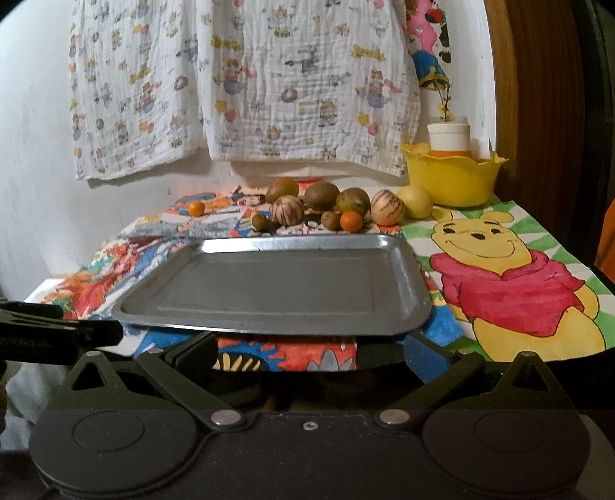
> I'd like the distance from the camera to the lone small orange fruit at column 196, row 208. In inches, please.
21.0
> What's the distance to the yellow bowl at column 452, row 181 from the camera position (inches)?
16.6
> How far away from the viewer does the surface at column 458, row 72 sit (inches)?
18.5
> What distance separates the surface at column 504, row 322 from the camera (inches)?
8.2
> Please report how much more distance separates the camera from the surface at column 218, row 198 than from the surface at column 128, row 312. In inches, please.
15.2
> What's the distance between the lone small orange fruit at column 196, row 208 and the yellow bowl at column 452, row 181 (inches)?
18.7
